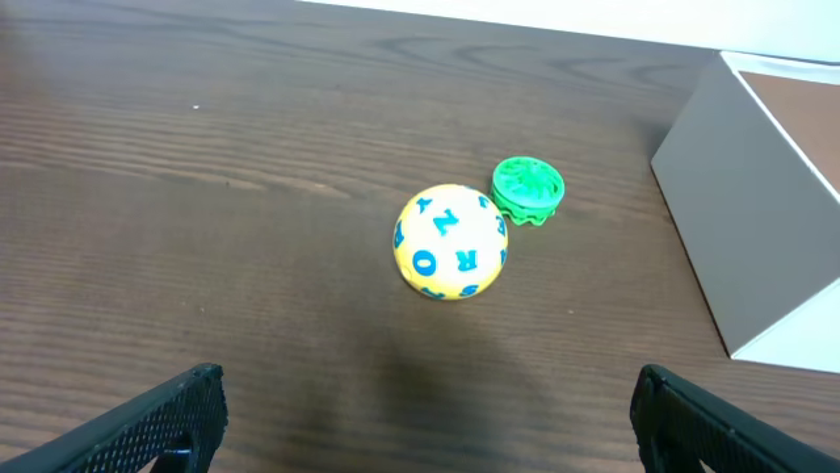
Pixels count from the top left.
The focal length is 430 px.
> Give the distance from the end effector fingertips to the round green spoked toy at (529, 188). [inches] Round it.
about 9 inches
> Give the distance from the end effector fingertips to the yellow ball at (450, 231). [inches] Round it.
about 5 inches
